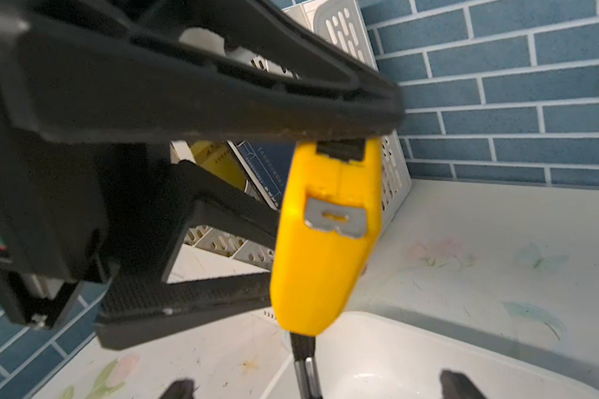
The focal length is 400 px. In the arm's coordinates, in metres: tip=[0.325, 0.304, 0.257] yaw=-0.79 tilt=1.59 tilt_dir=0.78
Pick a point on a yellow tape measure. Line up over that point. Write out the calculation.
Yellow tape measure: at (331, 199)
Where the gripper would land: below the image
Offset right in the image ≈ 0.018 m
Offset up in the image ≈ 0.017 m
Image right, in the arm's axes = (cos(yaw), sin(yaw)) = (cos(-0.79), sin(-0.79)) = (0.704, -0.710)
Image up, in the arm's axes = (-sin(yaw), cos(yaw)) = (0.710, 0.704)
Move = offset right × image right + offset up × image up = 0.018 × (0.704, -0.710) + 0.017 × (0.710, 0.704) = (0.025, -0.001) m
Goal = tip + move = (0.325, 0.304) + (0.025, -0.001) = (0.350, 0.303) m
Length of the move = √(0.025² + (-0.001)²) = 0.025 m
Already lined up (within 0.02 m)? 0.025 ≥ 0.02, so no
